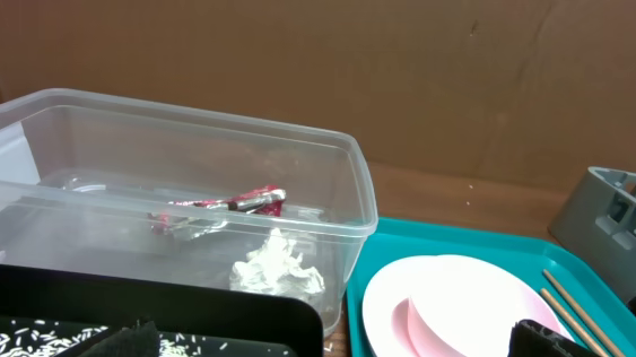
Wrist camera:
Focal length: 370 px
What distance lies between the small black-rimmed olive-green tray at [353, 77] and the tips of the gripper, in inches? Not in view
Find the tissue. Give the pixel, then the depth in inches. [276, 266], 10.6 inches
